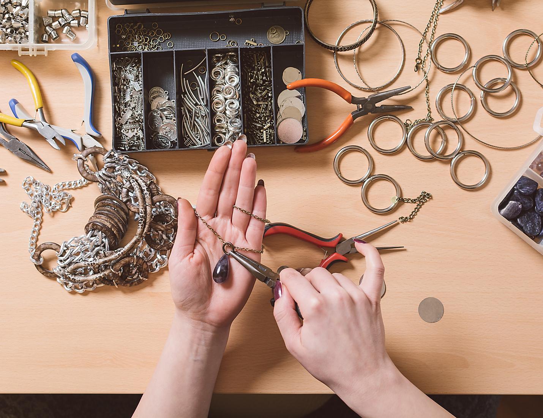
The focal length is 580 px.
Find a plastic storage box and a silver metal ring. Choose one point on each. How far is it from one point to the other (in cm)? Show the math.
Plastic storage box: pixel (202, 45), depth ≈ 60.1 cm
Silver metal ring: pixel (339, 160), depth ≈ 60.0 cm
Gap across the image ≈ 18.4 cm
Depth gap = 60.1 − 60.0 = 0.1 cm
Straight-line distance = √(gap across the image² + depth gap²) = √(18.4² + 0.1²) = 18.4 cm
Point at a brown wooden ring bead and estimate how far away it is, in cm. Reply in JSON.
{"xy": [39, 257], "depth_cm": 59.0}
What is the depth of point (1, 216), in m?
0.602
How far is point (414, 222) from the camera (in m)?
0.597
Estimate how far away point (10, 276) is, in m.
0.599
